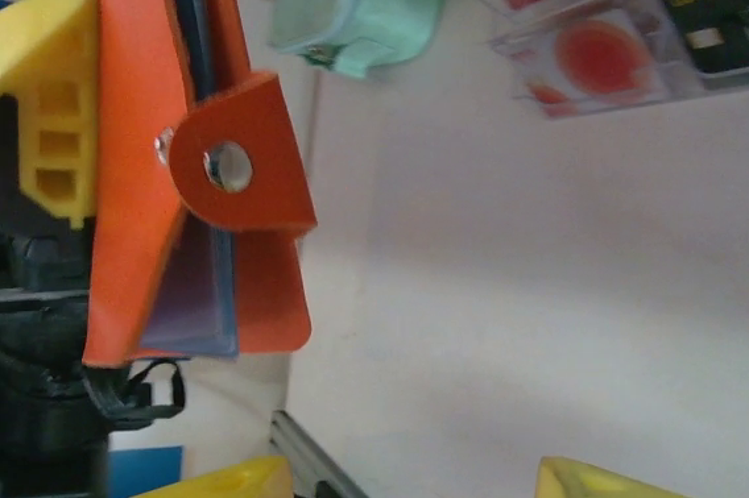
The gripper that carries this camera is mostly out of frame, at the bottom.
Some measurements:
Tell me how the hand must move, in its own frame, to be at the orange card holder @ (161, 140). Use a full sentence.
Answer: The move that takes the tool tip to the orange card holder @ (161, 140), in its own frame, is 5.3 centimetres left, 5.3 centimetres up and 4.2 centimetres forward.
